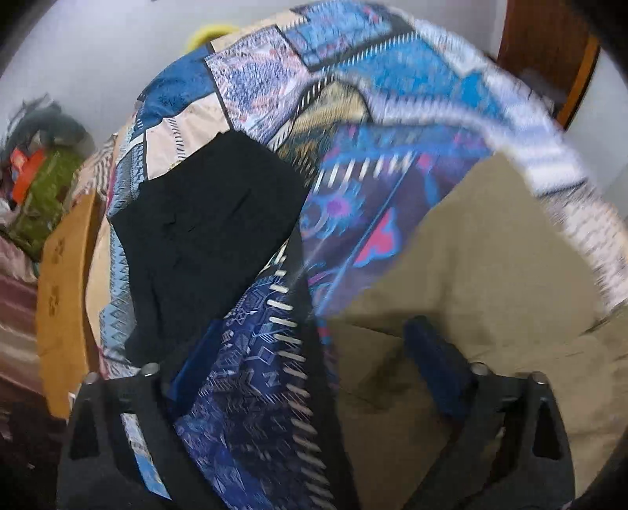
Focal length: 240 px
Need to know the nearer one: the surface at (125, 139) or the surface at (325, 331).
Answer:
the surface at (325, 331)
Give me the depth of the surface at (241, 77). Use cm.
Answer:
34 centimeters
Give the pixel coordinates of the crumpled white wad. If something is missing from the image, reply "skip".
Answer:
skip
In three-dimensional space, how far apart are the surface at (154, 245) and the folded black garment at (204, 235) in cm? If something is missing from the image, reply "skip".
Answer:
8 centimeters
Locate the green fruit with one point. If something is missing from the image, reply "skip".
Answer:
skip
